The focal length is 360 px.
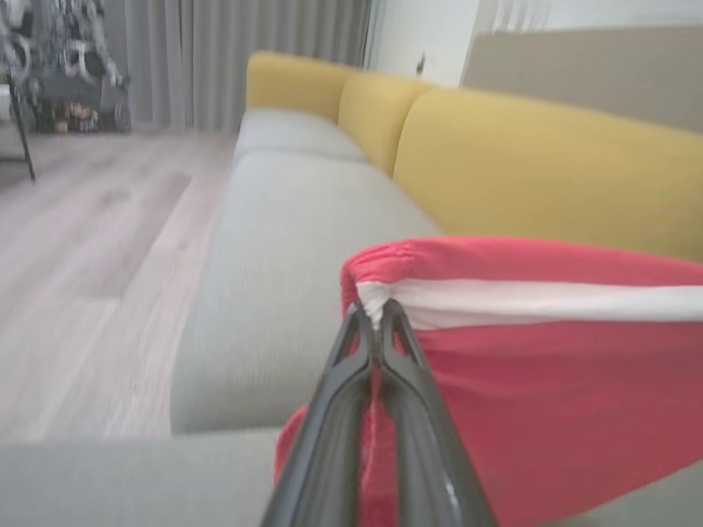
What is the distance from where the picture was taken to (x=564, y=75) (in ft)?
3.388

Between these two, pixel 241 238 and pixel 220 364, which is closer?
pixel 220 364

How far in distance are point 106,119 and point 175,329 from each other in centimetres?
243.1

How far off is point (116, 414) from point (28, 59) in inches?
121.31

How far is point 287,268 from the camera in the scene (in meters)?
0.599

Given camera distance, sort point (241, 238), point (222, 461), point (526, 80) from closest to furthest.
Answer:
point (222, 461)
point (241, 238)
point (526, 80)

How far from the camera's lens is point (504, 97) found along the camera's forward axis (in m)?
0.950

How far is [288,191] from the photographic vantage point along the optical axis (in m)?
0.928

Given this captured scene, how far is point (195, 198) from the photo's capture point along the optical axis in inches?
70.80

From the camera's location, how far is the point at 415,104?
133.5 centimetres

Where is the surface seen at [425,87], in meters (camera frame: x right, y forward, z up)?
(0.297, 1.448, 0.710)

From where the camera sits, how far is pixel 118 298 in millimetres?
1037

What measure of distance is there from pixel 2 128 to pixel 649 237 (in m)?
3.424

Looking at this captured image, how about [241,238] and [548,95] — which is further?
[548,95]

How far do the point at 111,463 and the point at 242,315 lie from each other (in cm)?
23.3

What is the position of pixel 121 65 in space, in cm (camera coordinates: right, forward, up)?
(-178.2, 287.4, 154.1)

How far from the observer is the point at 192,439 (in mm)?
321

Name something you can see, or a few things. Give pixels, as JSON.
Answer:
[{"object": "red garment", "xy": [578, 365]}]
